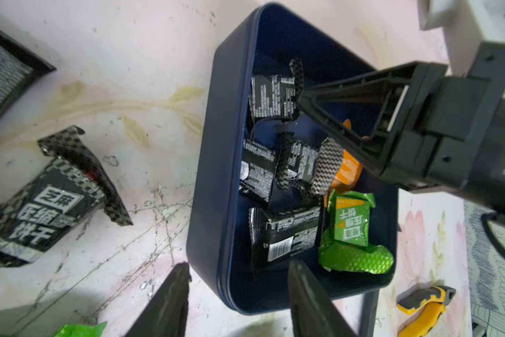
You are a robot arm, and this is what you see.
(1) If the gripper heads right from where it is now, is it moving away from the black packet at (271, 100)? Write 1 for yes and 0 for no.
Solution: 0
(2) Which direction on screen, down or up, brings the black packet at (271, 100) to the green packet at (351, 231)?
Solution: Down
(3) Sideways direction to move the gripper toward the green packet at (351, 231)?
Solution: Right
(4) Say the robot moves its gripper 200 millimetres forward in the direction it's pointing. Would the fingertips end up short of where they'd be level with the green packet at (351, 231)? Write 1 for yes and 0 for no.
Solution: 0
